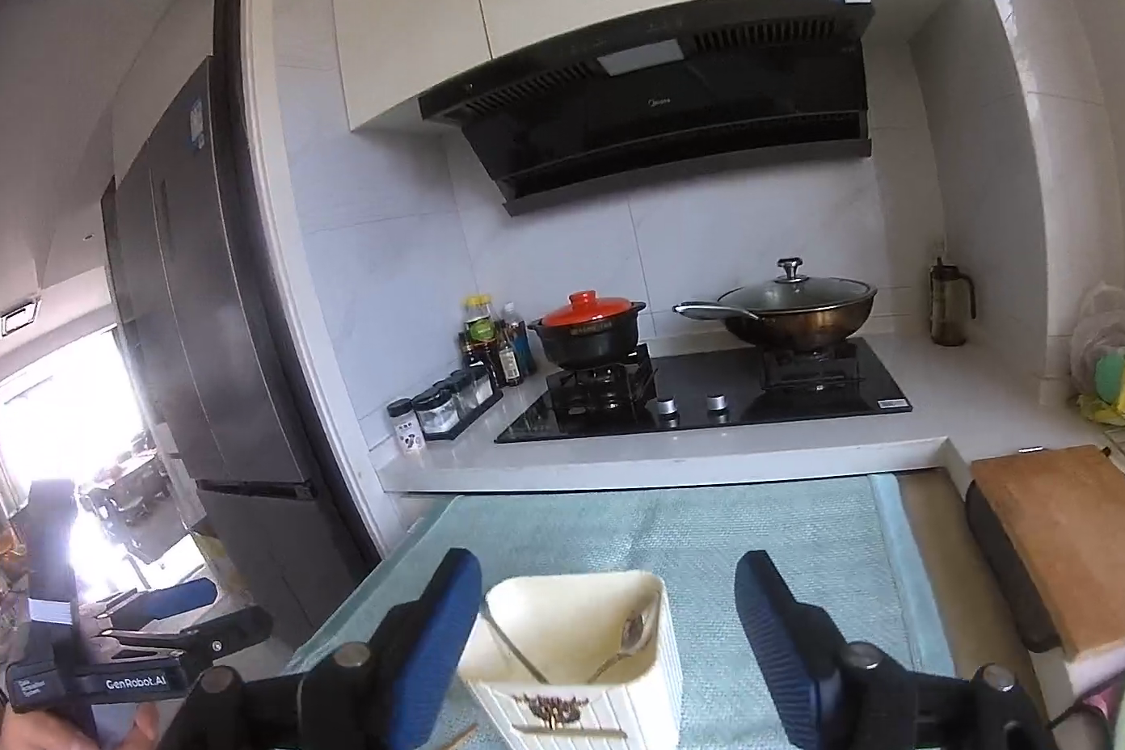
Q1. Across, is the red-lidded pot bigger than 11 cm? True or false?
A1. true

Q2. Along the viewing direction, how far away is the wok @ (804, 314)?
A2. 77.9 cm

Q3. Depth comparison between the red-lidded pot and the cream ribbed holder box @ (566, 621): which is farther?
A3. the red-lidded pot

